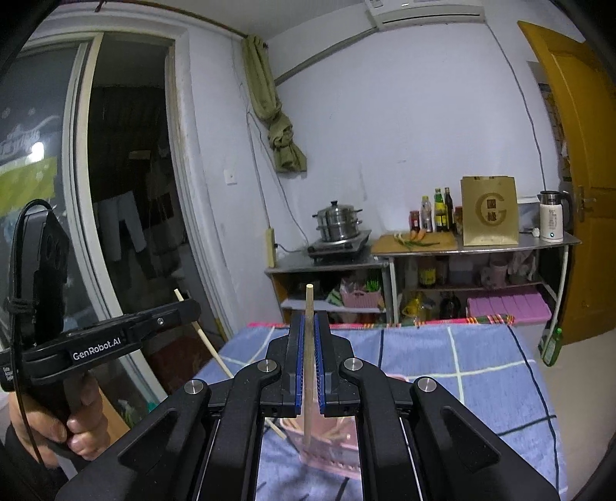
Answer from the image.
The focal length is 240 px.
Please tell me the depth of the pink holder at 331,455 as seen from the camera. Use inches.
It's 8.8 inches away.
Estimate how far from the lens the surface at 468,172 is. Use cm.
About 114.2 centimeters from the camera.
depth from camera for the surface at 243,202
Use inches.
52.2 inches, roughly.
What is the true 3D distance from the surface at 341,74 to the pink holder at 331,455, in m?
About 1.880 meters apart.
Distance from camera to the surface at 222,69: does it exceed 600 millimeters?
yes
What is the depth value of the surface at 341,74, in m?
Roughly 1.282 meters from the viewpoint.
